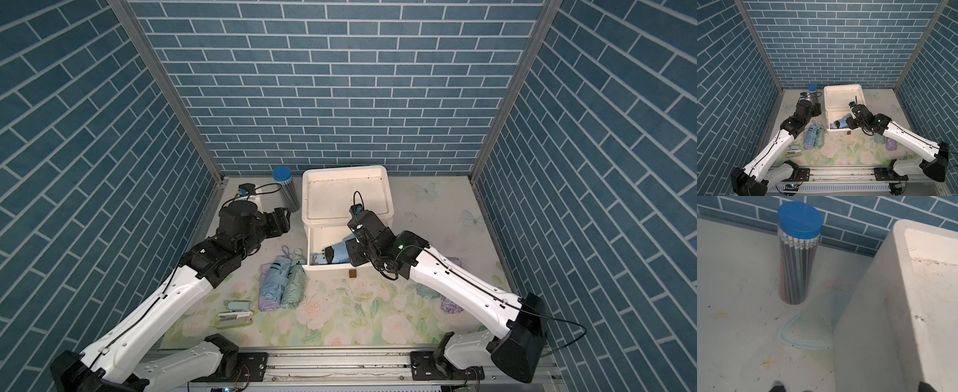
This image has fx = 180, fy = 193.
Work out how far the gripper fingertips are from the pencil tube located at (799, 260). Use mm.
I'd put it at 241 millimeters.
